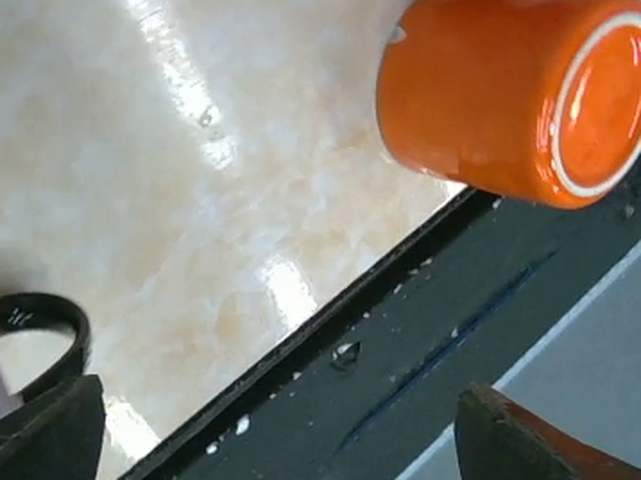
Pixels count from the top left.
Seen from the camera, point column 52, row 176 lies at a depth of 9.5 inches.
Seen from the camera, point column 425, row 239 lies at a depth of 14.8 inches.
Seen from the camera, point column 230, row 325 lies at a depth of 12.2 inches.
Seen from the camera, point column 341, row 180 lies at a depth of 12.8 inches.
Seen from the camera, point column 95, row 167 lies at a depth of 9.9 inches.
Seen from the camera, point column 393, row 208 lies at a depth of 13.8 inches.
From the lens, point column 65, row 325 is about 9.6 inches away.
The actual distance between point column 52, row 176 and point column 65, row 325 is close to 2.1 inches.
